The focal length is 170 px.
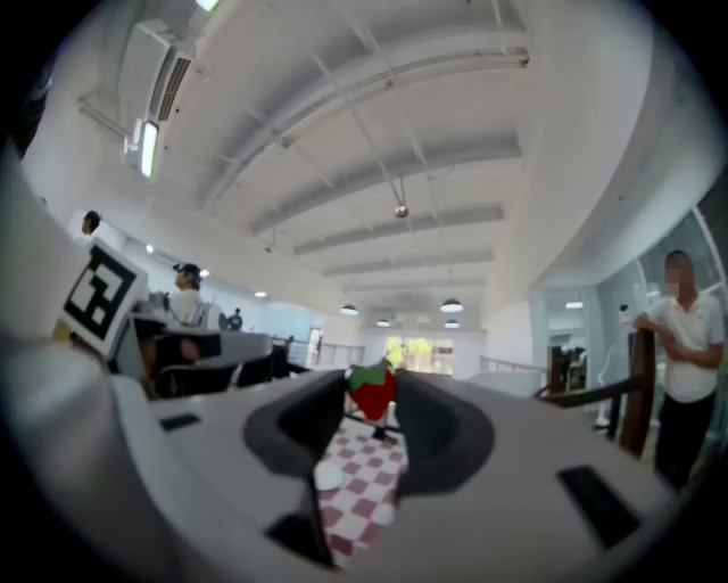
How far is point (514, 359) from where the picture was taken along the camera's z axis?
9.691 ft

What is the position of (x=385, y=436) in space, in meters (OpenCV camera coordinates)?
(0.095, 0.879, 0.816)

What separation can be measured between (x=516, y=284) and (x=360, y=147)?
11.447ft

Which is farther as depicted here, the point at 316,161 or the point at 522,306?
the point at 522,306

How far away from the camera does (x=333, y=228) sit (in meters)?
4.096

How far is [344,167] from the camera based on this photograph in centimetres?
239.3

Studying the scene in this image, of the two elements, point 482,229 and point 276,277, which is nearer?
point 482,229

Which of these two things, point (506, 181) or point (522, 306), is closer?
point (506, 181)

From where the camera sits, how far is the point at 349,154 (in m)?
2.149

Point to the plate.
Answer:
[331, 479]

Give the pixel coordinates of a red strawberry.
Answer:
(373, 391)

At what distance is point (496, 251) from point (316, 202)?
4.293 metres

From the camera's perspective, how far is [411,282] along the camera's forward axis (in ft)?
20.351

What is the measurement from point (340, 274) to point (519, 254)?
5.149 metres

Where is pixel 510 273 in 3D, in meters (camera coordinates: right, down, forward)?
(2.865, -0.273, 2.888)

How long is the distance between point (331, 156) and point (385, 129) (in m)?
0.899

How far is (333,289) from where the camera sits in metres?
6.737

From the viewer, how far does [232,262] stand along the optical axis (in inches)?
148.24

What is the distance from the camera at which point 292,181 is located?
265.7 centimetres
